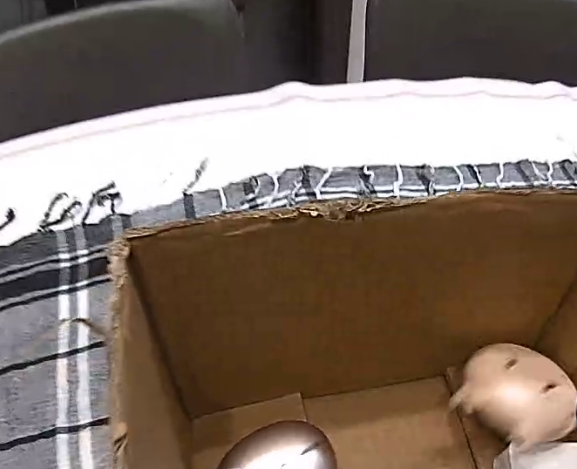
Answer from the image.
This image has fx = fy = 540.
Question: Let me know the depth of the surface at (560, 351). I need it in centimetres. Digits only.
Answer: 28.7

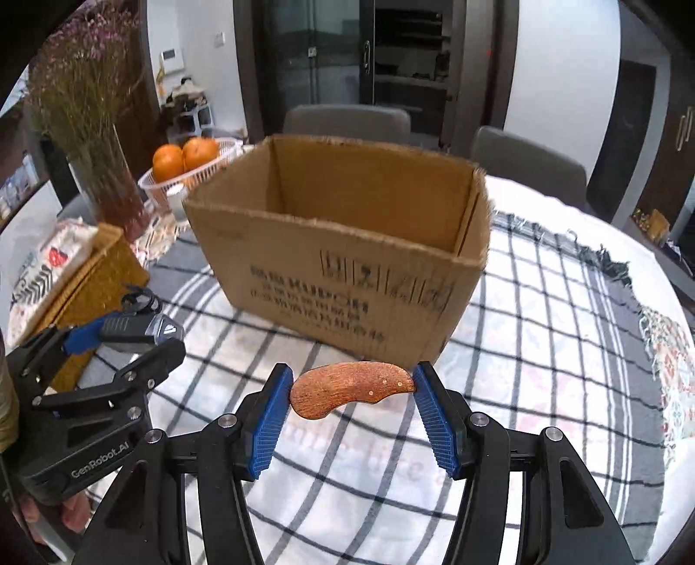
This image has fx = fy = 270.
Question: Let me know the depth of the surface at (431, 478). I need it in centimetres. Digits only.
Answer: 18.1

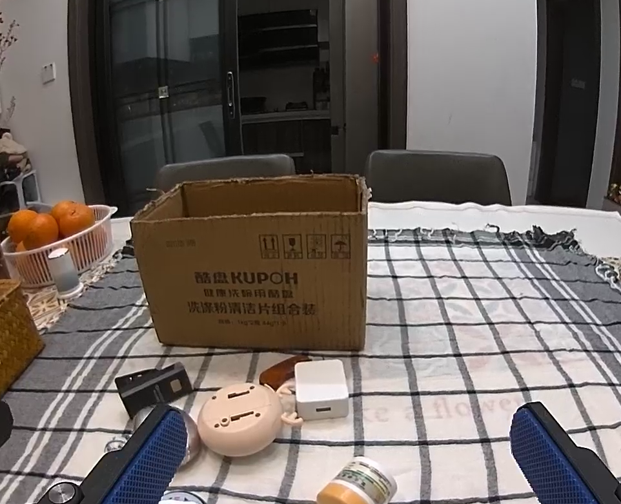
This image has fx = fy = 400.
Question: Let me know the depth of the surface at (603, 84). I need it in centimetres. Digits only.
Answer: 219.7

